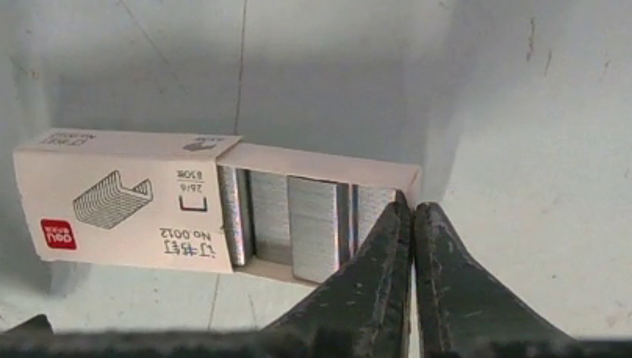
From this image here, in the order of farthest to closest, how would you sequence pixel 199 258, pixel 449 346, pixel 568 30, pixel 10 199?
pixel 10 199, pixel 199 258, pixel 568 30, pixel 449 346

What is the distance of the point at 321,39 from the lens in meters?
0.159

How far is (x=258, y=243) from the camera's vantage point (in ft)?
0.530

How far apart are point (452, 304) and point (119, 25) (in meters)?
0.119

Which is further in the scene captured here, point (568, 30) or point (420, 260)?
point (568, 30)

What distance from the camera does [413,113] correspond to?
6.31 inches

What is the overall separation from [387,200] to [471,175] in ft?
0.091

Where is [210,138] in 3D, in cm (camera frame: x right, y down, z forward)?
(-2.5, -1.0, 16.8)

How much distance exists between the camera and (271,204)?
155mm

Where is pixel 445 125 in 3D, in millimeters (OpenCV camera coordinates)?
(31, -13, 160)

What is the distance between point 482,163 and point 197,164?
2.62 inches

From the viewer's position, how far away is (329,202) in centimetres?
14.9

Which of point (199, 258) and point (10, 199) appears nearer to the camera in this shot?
point (199, 258)

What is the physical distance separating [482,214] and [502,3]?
5.2 cm

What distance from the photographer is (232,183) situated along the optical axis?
0.155 meters

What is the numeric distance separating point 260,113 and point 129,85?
0.113 feet

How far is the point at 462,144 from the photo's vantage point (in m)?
0.160

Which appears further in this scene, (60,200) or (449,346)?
(60,200)

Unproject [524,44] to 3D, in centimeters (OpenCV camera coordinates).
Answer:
(4.8, -3.1, 14.7)

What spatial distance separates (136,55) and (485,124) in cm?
8.8

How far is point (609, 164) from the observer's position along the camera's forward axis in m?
0.153

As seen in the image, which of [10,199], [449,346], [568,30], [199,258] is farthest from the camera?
[10,199]

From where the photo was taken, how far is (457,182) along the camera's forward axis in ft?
0.539
